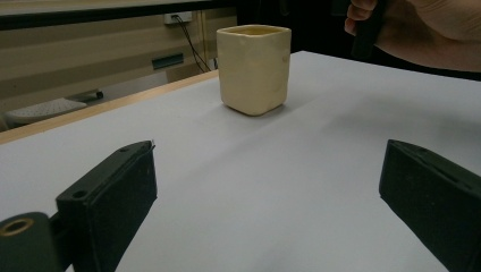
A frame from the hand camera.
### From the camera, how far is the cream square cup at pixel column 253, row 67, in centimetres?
It's 30.6 cm away.

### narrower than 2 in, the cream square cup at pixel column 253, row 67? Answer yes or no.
no

